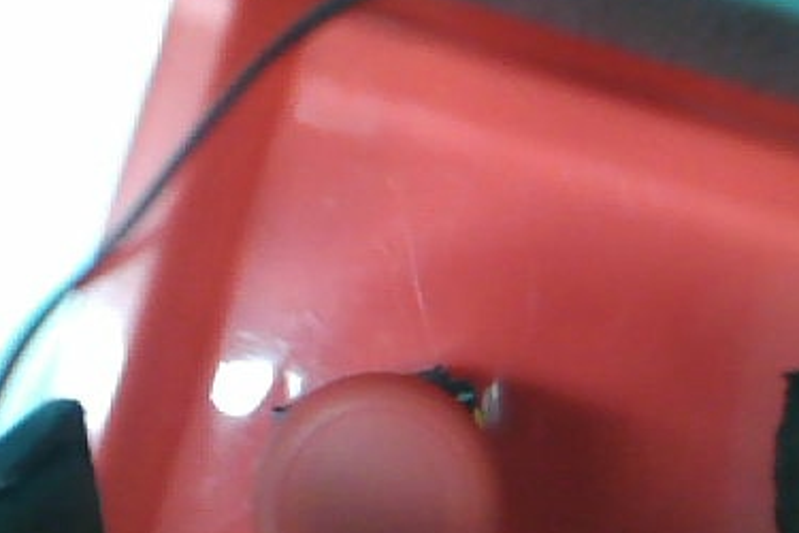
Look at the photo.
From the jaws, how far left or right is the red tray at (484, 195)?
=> Right by 0.9 cm.
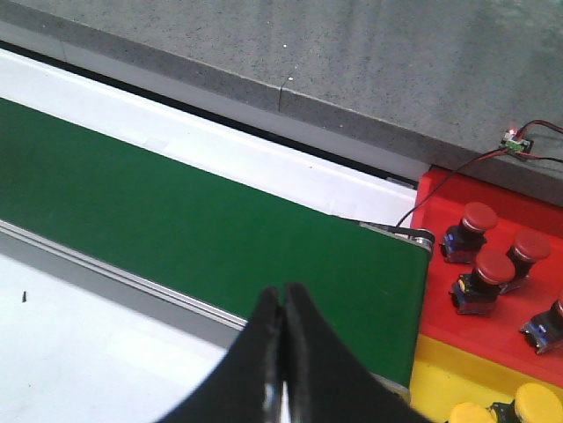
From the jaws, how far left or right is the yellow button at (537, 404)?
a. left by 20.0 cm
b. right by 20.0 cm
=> b
